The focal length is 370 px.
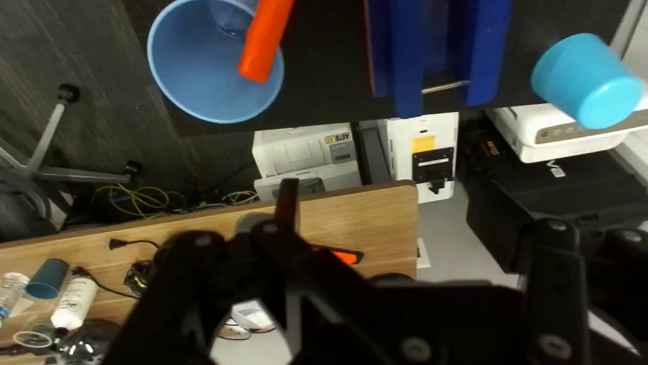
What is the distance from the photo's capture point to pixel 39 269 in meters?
0.865

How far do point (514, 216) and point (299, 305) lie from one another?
8.3cm

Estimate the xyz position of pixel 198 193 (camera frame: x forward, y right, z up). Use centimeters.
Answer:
(148.6, -51.1, -4.0)

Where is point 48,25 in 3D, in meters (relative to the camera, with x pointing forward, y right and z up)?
(1.091, -0.812, 0.464)

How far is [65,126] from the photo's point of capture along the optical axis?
128.5 cm

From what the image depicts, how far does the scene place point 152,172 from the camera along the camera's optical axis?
4.716 ft

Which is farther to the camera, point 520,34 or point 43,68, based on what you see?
point 43,68

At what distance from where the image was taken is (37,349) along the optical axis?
37.07 inches

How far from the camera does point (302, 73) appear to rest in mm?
401

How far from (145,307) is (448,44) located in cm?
38.0

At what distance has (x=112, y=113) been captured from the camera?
1269mm

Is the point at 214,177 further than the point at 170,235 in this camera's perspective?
Yes

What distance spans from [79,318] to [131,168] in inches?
25.64

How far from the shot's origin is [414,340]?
0.218 ft

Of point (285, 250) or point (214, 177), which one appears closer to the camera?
point (285, 250)

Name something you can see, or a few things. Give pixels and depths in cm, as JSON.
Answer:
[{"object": "cup", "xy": [202, 85], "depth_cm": 29.1}]

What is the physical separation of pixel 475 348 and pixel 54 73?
4.783 feet

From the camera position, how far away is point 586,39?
1.223 ft
